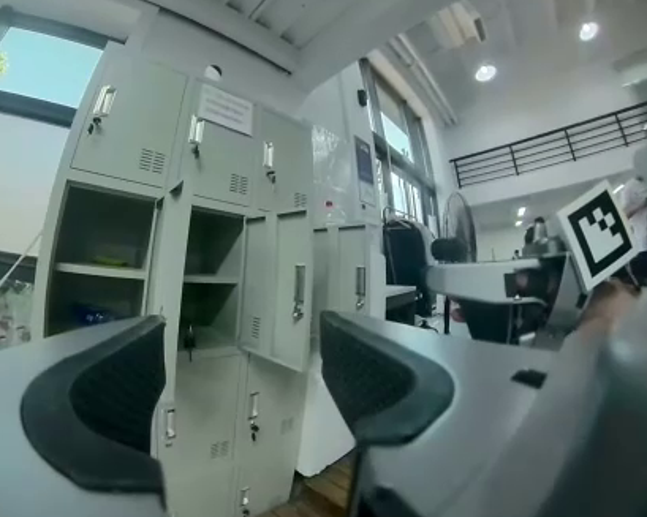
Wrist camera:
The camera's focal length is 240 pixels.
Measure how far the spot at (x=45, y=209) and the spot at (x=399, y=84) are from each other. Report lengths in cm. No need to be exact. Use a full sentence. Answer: Taking depth into account, the spot at (x=45, y=209) and the spot at (x=399, y=84) are 585 centimetres apart.
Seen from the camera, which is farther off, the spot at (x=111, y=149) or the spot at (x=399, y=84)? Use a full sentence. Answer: Comparing the spot at (x=399, y=84) and the spot at (x=111, y=149), the more distant object is the spot at (x=399, y=84).
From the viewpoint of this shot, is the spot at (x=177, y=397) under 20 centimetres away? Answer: No
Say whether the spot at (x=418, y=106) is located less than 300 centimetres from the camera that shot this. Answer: No
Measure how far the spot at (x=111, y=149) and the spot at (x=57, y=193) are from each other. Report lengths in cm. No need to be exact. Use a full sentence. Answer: The real-world distance between the spot at (x=111, y=149) and the spot at (x=57, y=193) is approximately 18 centimetres.
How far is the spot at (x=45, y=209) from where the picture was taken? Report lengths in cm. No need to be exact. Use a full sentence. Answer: Relative to the camera, the spot at (x=45, y=209) sits at a depth of 62 centimetres.
